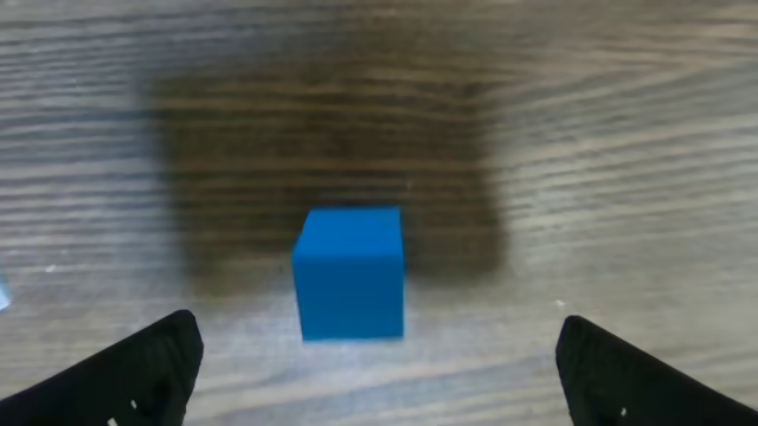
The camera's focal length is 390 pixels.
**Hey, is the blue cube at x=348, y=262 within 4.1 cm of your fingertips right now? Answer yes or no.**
yes

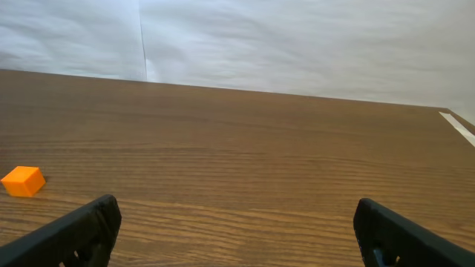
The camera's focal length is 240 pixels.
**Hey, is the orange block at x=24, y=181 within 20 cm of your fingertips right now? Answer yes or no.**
no

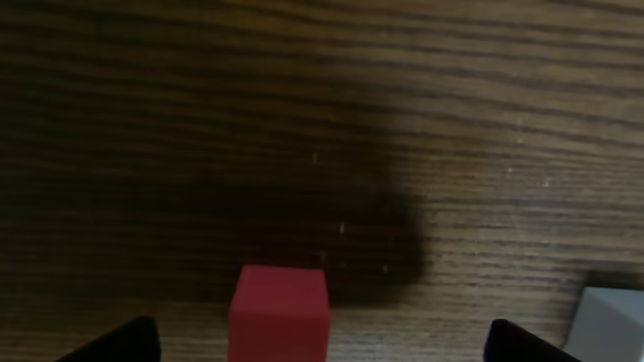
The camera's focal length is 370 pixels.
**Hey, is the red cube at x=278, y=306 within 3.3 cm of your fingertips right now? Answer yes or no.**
yes

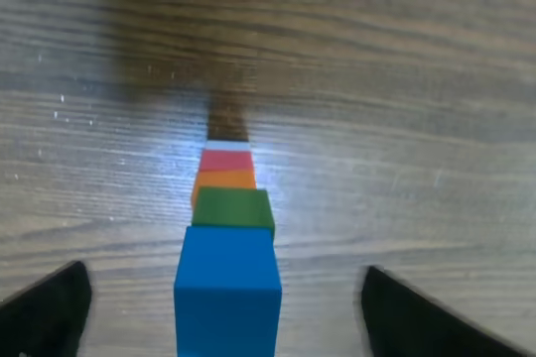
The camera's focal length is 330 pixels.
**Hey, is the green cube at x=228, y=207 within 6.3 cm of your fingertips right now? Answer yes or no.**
yes

